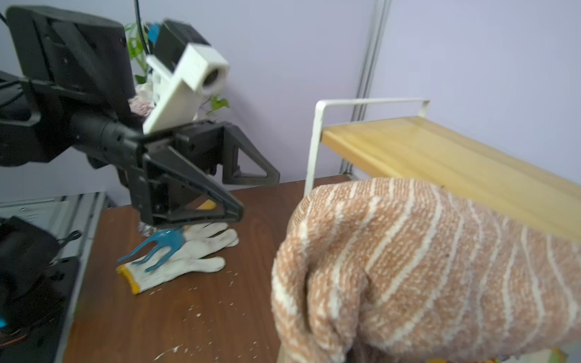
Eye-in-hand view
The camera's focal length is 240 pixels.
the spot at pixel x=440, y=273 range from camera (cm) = 7.8
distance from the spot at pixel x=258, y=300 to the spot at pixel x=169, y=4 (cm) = 57.2
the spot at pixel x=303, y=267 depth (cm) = 7.9
